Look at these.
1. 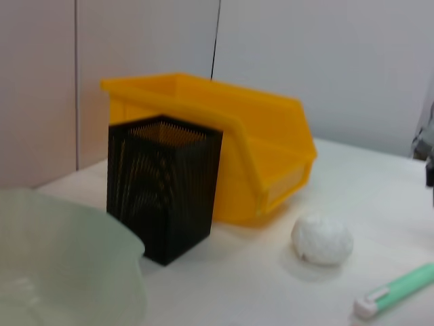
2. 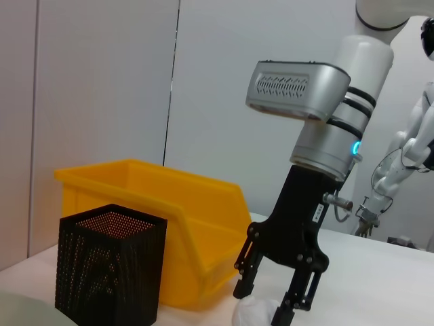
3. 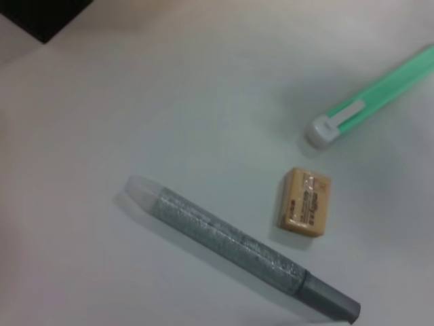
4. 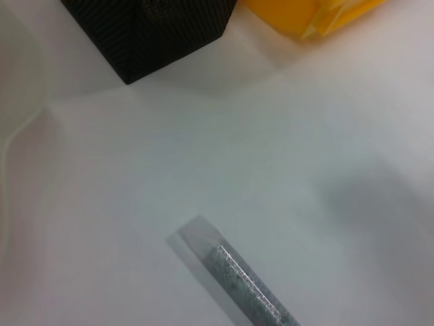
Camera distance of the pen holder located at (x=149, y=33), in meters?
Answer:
0.197
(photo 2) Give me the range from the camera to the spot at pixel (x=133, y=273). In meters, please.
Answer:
0.370
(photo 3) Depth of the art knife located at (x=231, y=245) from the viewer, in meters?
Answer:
0.202
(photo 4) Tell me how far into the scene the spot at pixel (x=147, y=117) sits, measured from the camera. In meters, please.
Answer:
0.222
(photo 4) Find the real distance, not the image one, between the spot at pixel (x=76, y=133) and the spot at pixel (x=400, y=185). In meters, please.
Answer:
0.184
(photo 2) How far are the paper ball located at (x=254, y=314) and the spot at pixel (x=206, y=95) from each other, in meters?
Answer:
0.532
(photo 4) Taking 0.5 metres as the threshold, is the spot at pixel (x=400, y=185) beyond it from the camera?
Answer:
no
